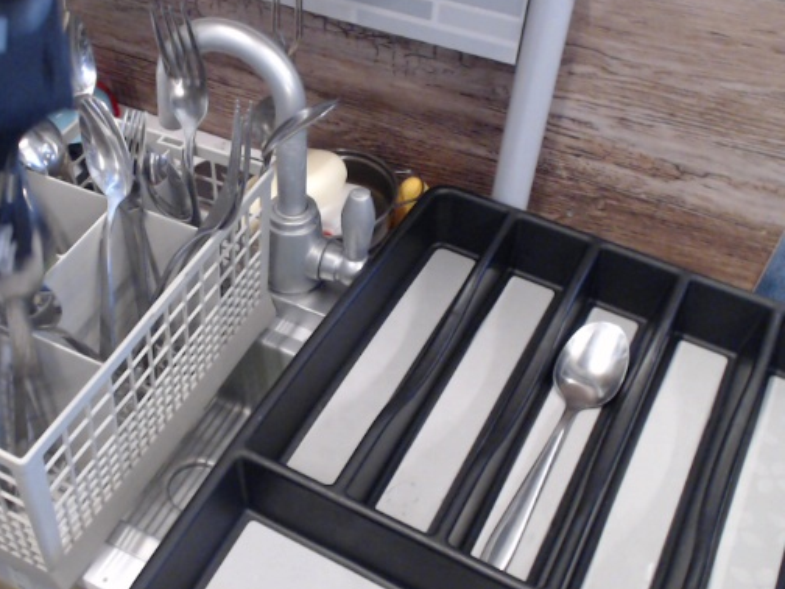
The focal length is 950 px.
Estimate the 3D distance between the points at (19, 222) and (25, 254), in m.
0.018
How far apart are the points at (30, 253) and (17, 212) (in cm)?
2.3
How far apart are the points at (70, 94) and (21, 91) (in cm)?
1.6
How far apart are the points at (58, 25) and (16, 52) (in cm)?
1.5
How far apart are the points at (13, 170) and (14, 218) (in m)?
0.028
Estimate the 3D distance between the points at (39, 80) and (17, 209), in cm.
4.5
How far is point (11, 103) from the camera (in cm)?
29.5
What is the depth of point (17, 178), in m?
0.306
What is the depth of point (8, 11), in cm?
27.4
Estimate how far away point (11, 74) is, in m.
0.288
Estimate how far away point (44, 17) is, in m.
0.280
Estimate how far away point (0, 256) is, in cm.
28.9
